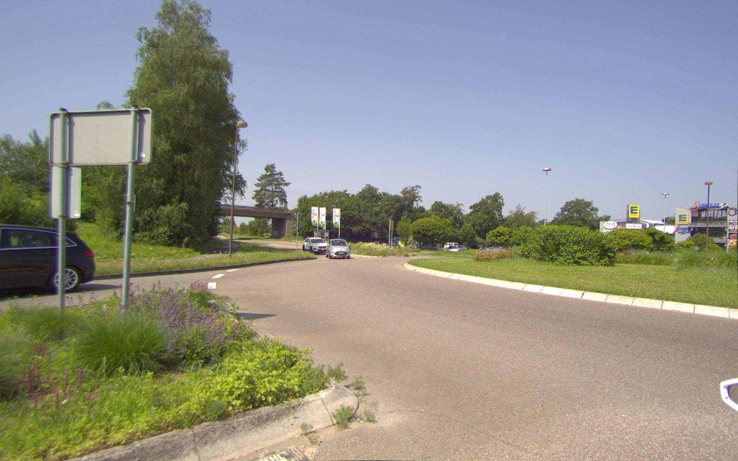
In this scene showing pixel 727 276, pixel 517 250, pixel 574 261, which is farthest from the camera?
pixel 517 250

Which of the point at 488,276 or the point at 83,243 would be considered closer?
the point at 83,243

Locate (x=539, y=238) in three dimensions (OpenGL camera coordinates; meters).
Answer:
(7.71, -0.23, -17.36)

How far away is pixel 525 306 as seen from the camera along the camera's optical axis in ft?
24.5

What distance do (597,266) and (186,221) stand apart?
1089 inches

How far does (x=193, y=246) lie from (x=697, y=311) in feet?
105

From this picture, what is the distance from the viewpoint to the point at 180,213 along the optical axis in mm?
28390

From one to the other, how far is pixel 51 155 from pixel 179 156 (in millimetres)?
24888

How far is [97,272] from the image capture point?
31.2ft

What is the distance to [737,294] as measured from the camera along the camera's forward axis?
8.07m

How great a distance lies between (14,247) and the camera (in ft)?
26.4

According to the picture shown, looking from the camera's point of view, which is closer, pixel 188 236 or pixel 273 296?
pixel 273 296

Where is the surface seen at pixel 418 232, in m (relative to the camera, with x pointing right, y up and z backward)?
(6.88, 0.05, -56.09)

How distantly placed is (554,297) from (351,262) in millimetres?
11080

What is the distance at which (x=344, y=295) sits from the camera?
28.4 ft

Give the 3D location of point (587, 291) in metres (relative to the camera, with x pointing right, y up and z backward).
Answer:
(5.10, -1.33, -8.97)

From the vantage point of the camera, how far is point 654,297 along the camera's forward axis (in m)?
8.08

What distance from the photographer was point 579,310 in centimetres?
708

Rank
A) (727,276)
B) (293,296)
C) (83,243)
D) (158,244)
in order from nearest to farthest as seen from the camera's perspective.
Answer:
(293,296) → (83,243) → (727,276) → (158,244)

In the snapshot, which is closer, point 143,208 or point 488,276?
point 488,276

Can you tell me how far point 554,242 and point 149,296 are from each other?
15833mm

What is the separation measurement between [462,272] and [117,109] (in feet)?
32.9

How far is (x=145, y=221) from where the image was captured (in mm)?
27838
